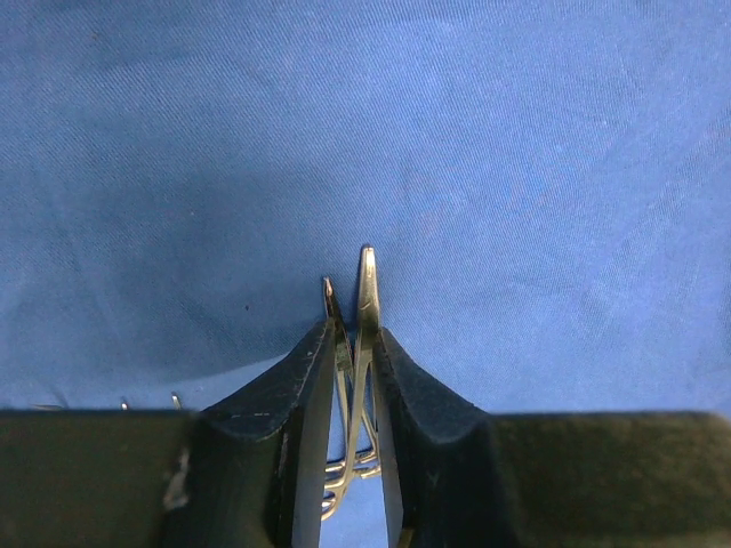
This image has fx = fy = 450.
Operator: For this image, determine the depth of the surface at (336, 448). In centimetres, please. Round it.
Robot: 19 centimetres
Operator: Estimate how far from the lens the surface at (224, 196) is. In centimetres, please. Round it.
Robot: 11 centimetres
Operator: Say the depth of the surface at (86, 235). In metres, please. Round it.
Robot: 0.11 metres
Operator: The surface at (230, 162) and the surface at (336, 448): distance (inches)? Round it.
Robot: 5 inches
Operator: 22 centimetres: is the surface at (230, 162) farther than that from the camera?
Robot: no
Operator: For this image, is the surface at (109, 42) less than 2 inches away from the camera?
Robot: no
